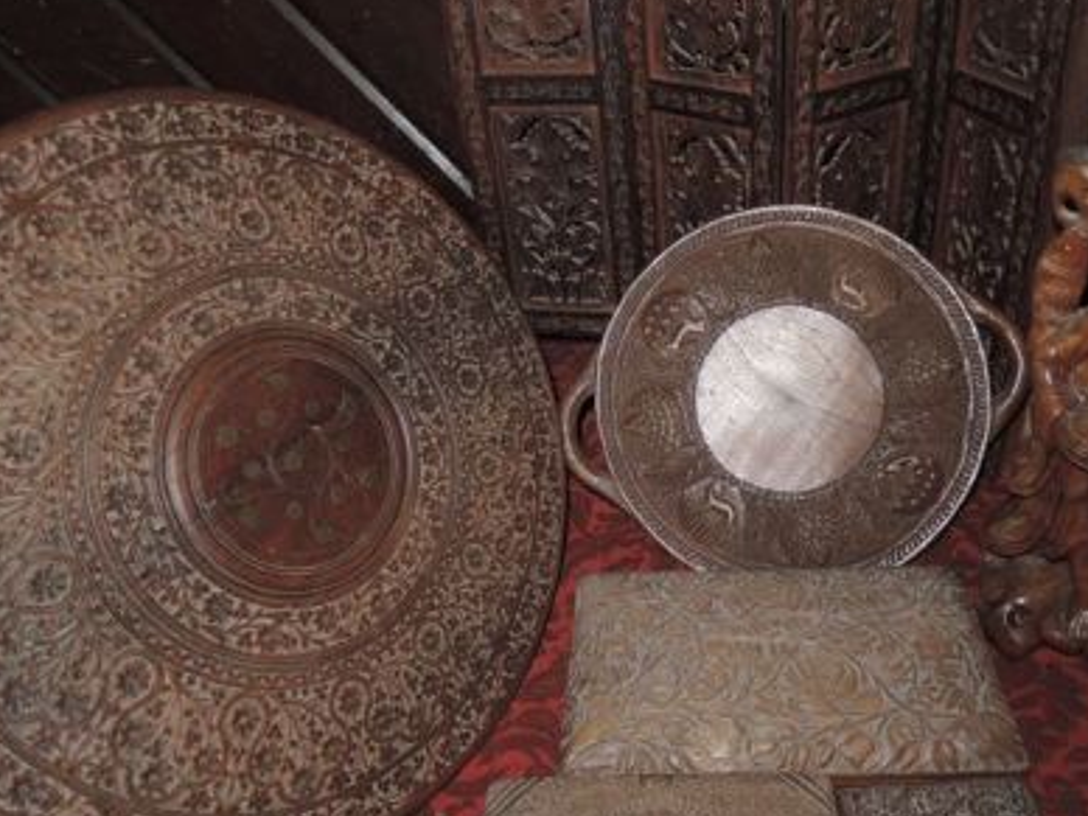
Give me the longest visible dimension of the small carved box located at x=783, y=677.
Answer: 22.0 cm
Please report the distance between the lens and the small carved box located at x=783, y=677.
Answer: 70.3 cm
